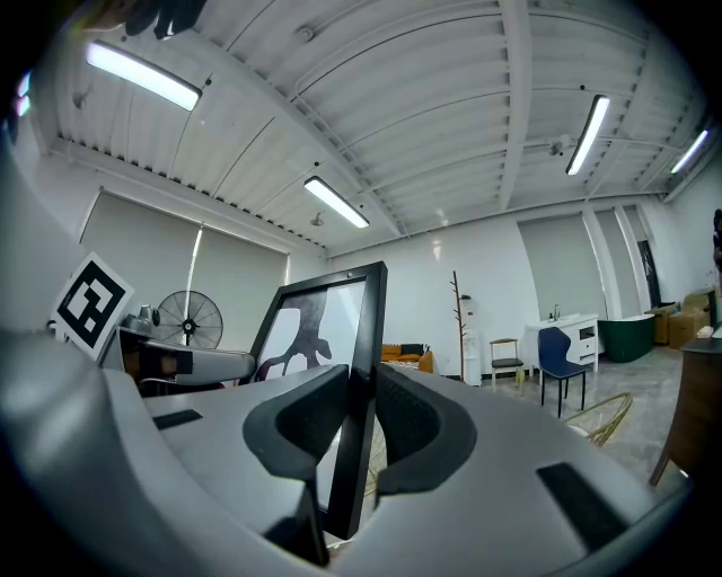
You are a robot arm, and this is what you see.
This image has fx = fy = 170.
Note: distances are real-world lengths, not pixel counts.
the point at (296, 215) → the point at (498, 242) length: 3.5 meters
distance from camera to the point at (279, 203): 2.4 meters
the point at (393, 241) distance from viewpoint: 3.5 meters
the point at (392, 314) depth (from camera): 3.3 meters
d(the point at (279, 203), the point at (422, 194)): 2.2 meters
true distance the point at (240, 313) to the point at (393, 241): 3.2 meters
